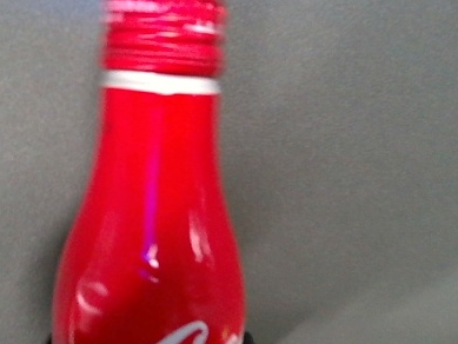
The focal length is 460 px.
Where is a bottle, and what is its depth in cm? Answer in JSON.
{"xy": [148, 295], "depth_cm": 10.8}
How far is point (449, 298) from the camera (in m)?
0.169
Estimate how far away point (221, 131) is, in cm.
14.0
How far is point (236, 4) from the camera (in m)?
0.130
